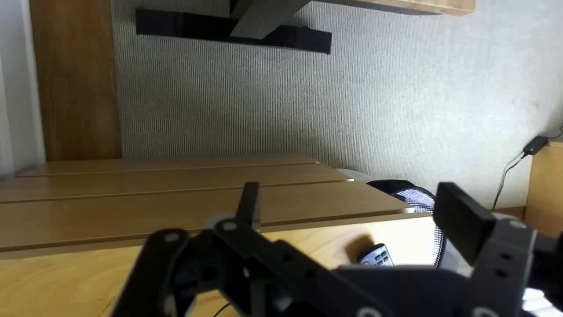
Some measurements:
- the remote at [378, 255] camera range (meters): 0.489
- pixel [407, 101] or pixel [276, 50] farther away: pixel [407, 101]
- real distance the remote at [378, 255] to pixel [407, 101] (meters): 0.980
- pixel [511, 192] vs pixel [14, 55] closest: pixel [14, 55]
- pixel [199, 56] or pixel [347, 127] in front: pixel [199, 56]
- lens-to-pixel [524, 103] distance (meters): 1.487
